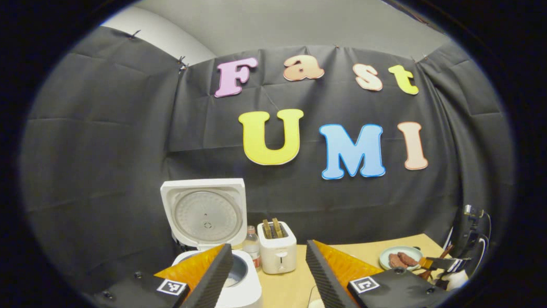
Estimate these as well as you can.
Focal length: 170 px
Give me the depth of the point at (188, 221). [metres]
0.437 m

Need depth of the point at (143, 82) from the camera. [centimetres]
74.0 cm

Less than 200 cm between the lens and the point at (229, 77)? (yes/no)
yes

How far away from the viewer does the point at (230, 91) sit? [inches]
39.5 in

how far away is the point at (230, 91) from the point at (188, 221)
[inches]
35.7 in

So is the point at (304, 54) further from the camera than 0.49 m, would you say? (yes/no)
yes

